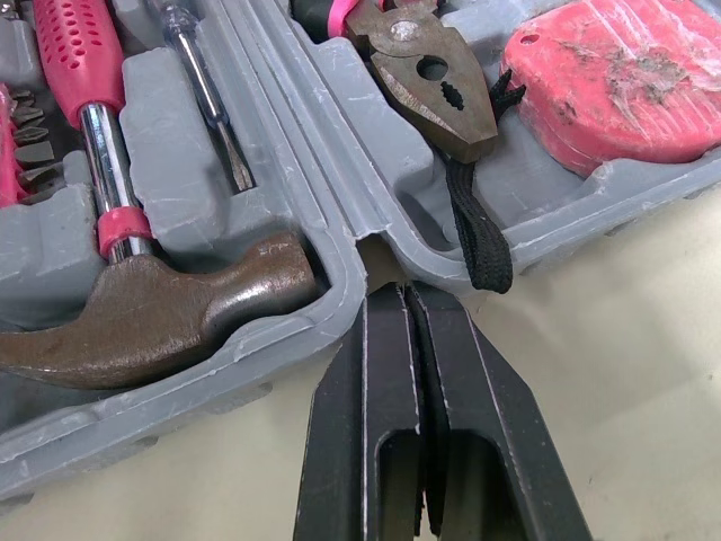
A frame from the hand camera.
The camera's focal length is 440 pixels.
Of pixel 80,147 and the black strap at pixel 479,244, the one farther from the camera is pixel 80,147.
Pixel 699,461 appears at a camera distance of 9.0 cm.
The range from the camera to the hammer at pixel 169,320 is 9.2 cm.
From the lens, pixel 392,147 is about 11.0 cm away.
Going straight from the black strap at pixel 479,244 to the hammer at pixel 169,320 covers 6.7 cm.
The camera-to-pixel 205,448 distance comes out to 9.6 cm.
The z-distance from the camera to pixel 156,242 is 10.5 cm.
